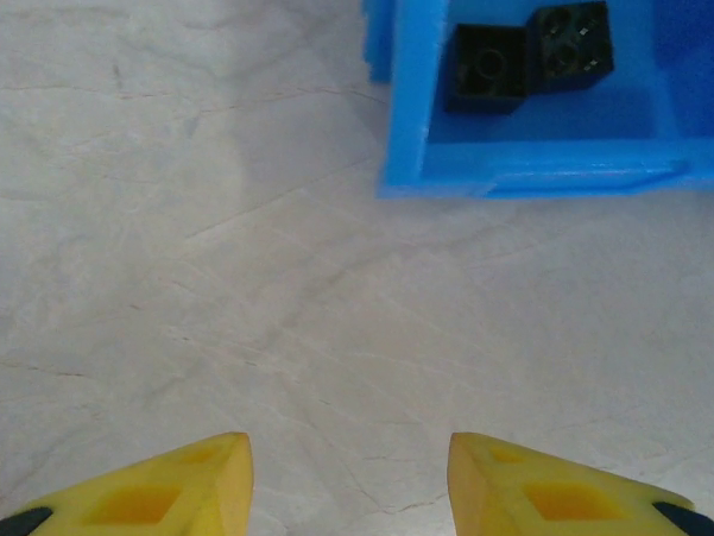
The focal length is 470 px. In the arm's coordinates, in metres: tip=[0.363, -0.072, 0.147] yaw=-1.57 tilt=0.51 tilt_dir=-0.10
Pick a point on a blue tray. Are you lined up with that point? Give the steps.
Blue tray: at (412, 102)
Where the gripper would land: (333, 370)
Gap right in the image ≈ 0.022 m
Gap up in the image ≈ 0.090 m
Image right, in the arm's axes = (cos(yaw), sin(yaw)) = (cos(-1.57), sin(-1.57)) = (0.001, -1.000)
Image up, in the arm's axes = (-sin(yaw), cos(yaw)) = (1.000, 0.001)
Move = gap right × image right + gap up × image up = 0.022 × (0.001, -1.000) + 0.090 × (1.000, 0.001) = (0.090, -0.022) m
New position = tip + move = (0.363, -0.072) + (0.090, -0.022) = (0.453, -0.094) m
Distance to move = √(0.090² + (-0.022)²) = 0.093 m
Lined up (within 0.02 m)? 0.093 ≥ 0.02, so no
